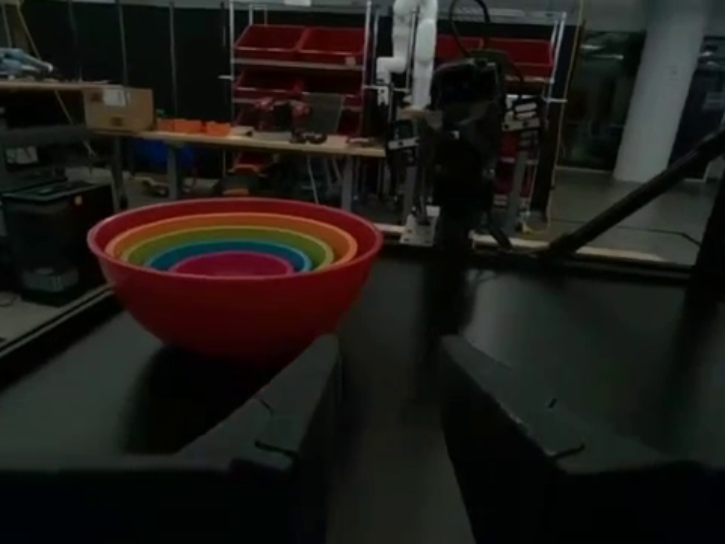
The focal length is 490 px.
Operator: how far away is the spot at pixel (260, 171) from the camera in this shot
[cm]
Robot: The spot at pixel (260, 171) sits about 289 cm away.
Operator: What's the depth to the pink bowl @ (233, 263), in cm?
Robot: 51 cm.
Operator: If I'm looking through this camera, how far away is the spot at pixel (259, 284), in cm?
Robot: About 35 cm.
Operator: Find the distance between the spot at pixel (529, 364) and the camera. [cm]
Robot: Depth: 48 cm.
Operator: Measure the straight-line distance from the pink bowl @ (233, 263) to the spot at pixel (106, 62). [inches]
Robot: Looks like 158 in.
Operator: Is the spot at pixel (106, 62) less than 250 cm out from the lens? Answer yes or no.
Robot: No.
